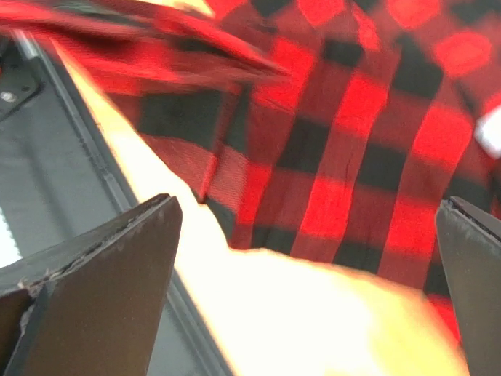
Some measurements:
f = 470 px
The lateral move that lines the hand up with the cloth @ (386, 38) is 73 mm to the right.
Measured along the approach axis, the fingertips are short of the cloth @ (386, 38) by 280 mm.
